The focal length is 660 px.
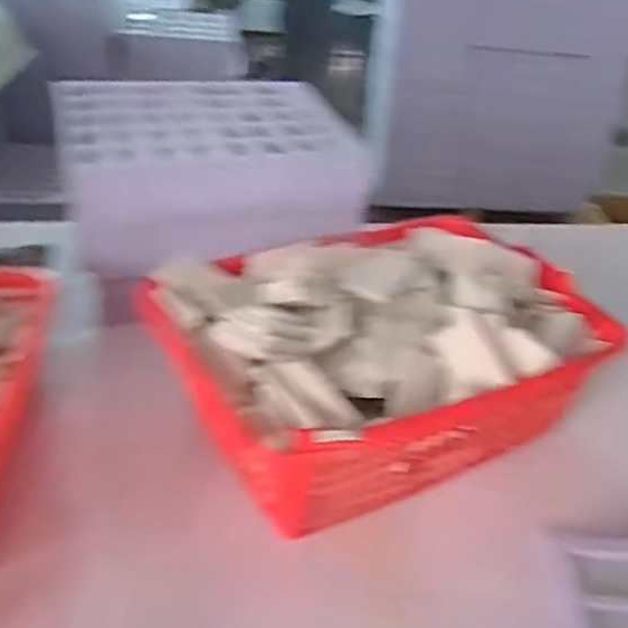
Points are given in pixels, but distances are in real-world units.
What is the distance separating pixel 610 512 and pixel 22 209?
1.539 metres

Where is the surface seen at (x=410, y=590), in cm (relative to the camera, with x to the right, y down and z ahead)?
(10.4, 29.8, 68.0)

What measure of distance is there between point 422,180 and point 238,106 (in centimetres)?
103.7

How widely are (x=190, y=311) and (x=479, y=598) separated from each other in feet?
1.545

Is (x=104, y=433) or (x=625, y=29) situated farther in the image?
(x=625, y=29)

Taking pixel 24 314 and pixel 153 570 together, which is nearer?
pixel 153 570

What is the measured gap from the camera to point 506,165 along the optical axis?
77.17 inches

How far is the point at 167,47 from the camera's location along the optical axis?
2462mm

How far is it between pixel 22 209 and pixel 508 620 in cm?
155.8

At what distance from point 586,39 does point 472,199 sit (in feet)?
1.750

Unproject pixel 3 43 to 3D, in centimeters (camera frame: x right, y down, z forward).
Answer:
(-74.1, -64.9, 171.6)

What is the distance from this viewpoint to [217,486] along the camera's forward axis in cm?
68.4

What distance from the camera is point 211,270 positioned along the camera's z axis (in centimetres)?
83.9

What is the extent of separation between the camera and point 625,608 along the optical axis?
583mm

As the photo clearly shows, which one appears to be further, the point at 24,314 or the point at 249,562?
the point at 24,314

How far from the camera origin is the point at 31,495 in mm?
783

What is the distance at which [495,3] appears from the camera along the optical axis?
1884 millimetres

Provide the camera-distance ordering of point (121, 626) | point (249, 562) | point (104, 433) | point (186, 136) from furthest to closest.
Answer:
point (186, 136) > point (104, 433) > point (249, 562) > point (121, 626)

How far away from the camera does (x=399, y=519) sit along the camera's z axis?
721mm

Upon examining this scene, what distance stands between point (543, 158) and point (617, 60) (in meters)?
0.369

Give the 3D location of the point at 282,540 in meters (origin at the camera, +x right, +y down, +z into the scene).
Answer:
(-0.034, 0.244, 0.697)

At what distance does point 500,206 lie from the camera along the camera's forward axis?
1.995 m

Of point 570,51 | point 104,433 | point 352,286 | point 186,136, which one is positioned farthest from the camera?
point 570,51
